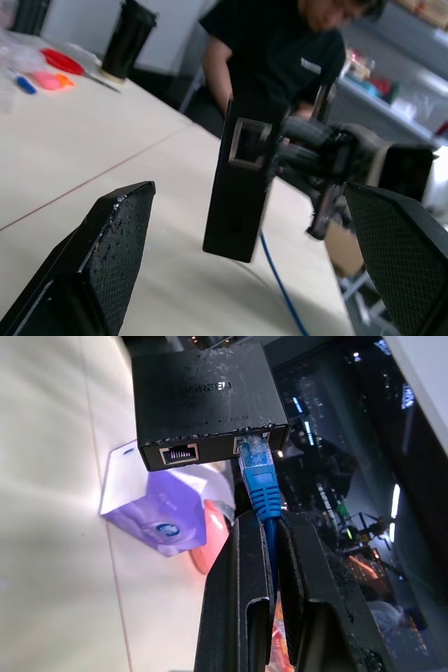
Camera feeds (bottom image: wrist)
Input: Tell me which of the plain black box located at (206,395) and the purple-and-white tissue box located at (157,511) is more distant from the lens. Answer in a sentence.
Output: Of the two, the plain black box located at (206,395) and the purple-and-white tissue box located at (157,511), the farther is the purple-and-white tissue box.
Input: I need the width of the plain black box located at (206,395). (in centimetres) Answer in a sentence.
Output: Edge to edge, the plain black box located at (206,395) spans 6.0cm.
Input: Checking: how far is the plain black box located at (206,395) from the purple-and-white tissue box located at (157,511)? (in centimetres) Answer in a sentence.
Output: The Euclidean distance from the plain black box located at (206,395) to the purple-and-white tissue box located at (157,511) measures 20.7cm.
